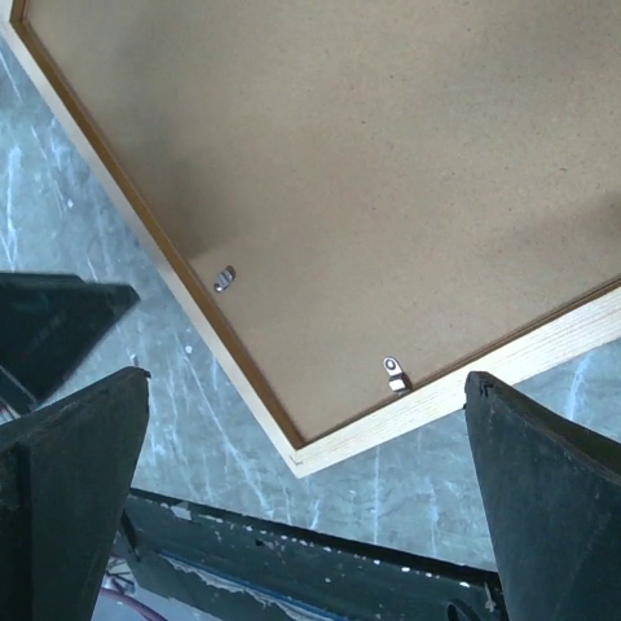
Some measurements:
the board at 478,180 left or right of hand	Right
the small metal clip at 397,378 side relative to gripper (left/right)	Right
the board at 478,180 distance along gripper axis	0.09 metres
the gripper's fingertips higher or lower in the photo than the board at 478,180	Lower
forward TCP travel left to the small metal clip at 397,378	0.06 metres
